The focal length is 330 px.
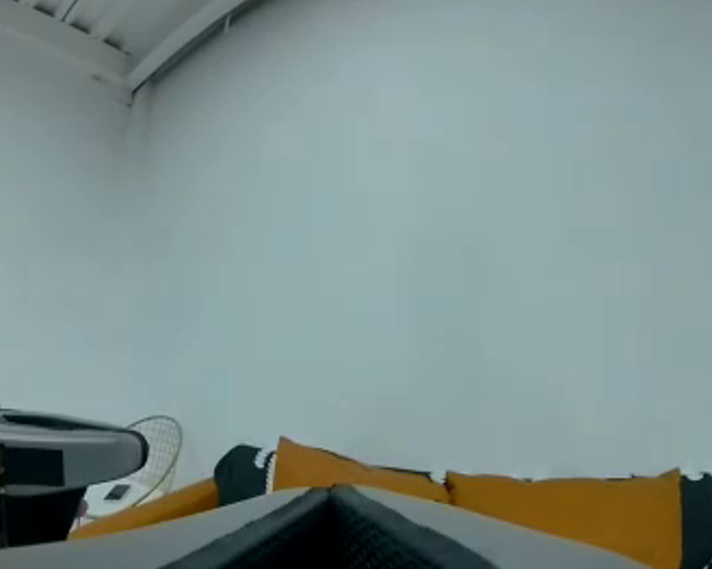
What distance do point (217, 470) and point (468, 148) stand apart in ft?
4.408

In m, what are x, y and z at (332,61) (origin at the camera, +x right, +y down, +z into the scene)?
(-0.084, -0.862, 1.162)

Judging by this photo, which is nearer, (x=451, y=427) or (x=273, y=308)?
(x=451, y=427)

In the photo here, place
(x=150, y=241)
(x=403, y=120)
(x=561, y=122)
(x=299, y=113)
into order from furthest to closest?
1. (x=150, y=241)
2. (x=299, y=113)
3. (x=403, y=120)
4. (x=561, y=122)

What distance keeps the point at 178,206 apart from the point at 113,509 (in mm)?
1287

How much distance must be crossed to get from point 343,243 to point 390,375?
42.5 centimetres

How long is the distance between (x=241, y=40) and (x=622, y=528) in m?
2.311

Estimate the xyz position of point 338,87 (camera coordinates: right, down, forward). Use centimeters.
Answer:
(-5.8, -72.2, 112.9)

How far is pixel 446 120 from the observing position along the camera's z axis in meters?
0.943

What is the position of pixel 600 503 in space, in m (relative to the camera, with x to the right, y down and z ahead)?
(0.575, 0.485, 0.563)

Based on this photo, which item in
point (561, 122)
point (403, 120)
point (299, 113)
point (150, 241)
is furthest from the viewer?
point (150, 241)

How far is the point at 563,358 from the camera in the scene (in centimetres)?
72.4

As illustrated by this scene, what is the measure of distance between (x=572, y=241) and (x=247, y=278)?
3.356 feet

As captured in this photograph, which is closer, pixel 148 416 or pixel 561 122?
pixel 561 122

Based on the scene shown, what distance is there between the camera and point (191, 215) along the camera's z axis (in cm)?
135.0

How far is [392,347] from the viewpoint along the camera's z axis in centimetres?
90.8

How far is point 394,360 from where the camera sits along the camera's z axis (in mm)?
900

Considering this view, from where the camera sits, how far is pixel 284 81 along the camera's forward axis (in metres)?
1.246

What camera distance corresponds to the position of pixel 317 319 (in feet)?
3.342

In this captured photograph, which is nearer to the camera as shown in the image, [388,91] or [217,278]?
[388,91]

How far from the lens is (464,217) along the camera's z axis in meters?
0.882

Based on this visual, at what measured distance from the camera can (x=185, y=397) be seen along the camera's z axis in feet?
4.001

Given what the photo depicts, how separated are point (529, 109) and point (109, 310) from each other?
1945 mm
